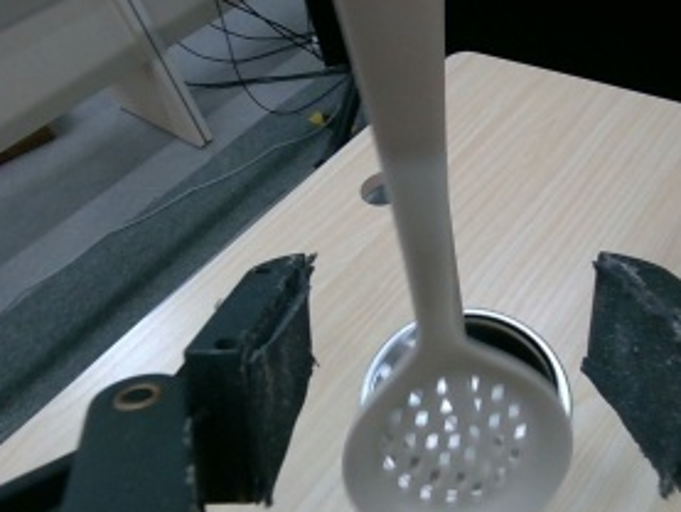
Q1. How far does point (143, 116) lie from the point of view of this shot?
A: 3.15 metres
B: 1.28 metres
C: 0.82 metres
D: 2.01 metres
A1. D

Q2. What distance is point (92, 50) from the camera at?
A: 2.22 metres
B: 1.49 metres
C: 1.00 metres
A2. B

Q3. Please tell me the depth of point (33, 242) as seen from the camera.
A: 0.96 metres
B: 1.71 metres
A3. B

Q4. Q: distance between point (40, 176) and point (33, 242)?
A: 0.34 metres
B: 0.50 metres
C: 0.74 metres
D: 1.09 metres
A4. A

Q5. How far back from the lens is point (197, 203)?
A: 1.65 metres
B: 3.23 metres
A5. A

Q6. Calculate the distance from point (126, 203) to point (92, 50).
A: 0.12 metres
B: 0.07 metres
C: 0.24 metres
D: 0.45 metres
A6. D

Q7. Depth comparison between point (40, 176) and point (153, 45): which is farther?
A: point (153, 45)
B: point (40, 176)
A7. B

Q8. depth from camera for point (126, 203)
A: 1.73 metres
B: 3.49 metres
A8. A

